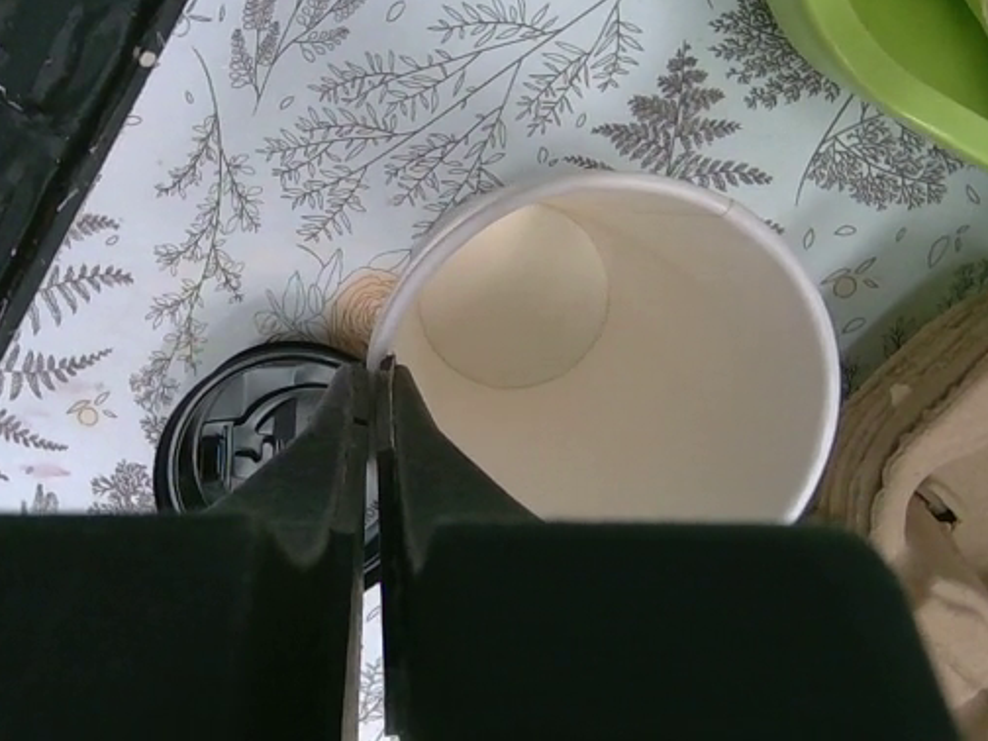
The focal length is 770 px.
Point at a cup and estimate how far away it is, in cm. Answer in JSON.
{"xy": [614, 338], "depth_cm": 21.3}
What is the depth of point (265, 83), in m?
0.261
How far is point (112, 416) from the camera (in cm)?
28.7
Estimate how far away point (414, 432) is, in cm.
10.6
